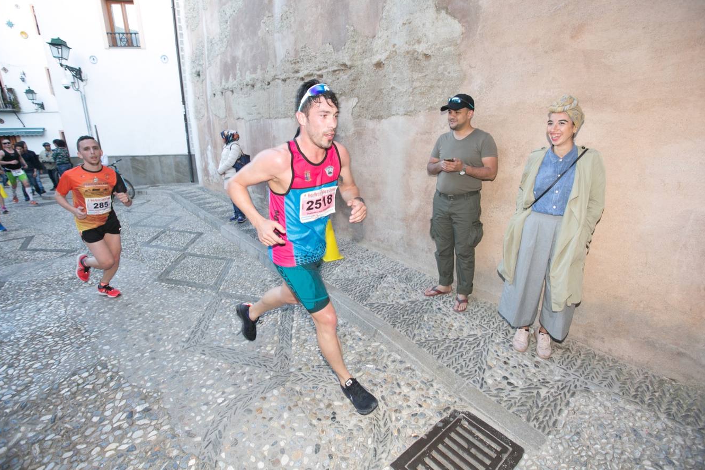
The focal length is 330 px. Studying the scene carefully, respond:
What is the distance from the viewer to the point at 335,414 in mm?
2236

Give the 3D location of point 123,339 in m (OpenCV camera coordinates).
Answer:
(-2.17, 0.99, 3.06)

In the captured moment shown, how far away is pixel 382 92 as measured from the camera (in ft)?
14.1

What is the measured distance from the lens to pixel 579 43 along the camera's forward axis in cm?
252

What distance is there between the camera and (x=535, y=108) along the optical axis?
284 cm

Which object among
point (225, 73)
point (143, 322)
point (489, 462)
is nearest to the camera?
point (489, 462)

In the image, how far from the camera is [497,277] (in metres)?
3.43

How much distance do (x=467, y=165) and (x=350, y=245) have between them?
2675 mm

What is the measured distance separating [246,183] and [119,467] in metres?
1.81

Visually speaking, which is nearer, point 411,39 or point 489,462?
point 489,462

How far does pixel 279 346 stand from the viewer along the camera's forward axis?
295cm

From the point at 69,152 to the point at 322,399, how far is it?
16425 mm

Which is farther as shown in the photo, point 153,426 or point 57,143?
point 57,143

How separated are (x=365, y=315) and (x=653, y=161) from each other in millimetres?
2600

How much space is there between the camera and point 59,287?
4115 millimetres

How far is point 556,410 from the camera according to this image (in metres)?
2.23

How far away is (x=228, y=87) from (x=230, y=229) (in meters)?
4.45

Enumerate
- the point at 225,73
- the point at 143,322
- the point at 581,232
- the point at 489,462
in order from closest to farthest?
the point at 489,462 → the point at 581,232 → the point at 143,322 → the point at 225,73

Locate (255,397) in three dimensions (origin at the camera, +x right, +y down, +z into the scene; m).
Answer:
(-0.71, 1.18, 2.37)

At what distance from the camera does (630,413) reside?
220 centimetres

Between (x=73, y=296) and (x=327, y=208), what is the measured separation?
3.65 metres

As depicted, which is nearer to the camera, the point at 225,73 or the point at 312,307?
the point at 312,307

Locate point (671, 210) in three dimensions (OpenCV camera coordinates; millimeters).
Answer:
(2233, -169, 2287)
